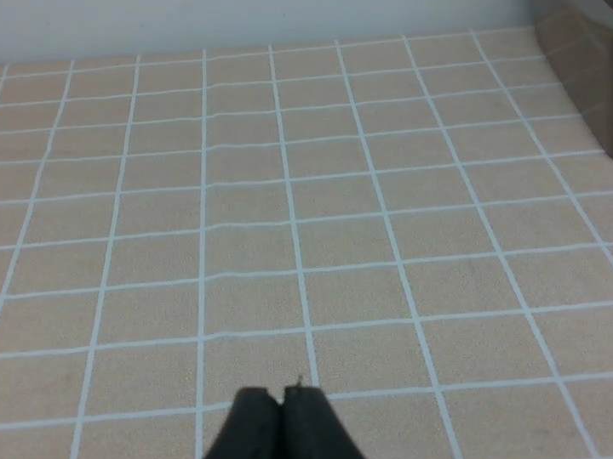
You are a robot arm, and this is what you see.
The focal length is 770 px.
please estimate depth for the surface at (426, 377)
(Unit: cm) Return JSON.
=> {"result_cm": 30.5}
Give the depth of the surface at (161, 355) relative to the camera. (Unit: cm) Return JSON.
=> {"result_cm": 31.8}
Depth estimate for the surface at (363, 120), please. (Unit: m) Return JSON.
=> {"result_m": 0.468}
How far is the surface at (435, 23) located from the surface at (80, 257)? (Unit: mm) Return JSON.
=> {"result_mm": 325}
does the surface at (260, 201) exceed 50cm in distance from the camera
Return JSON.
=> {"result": false}
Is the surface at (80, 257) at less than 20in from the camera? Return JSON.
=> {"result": true}
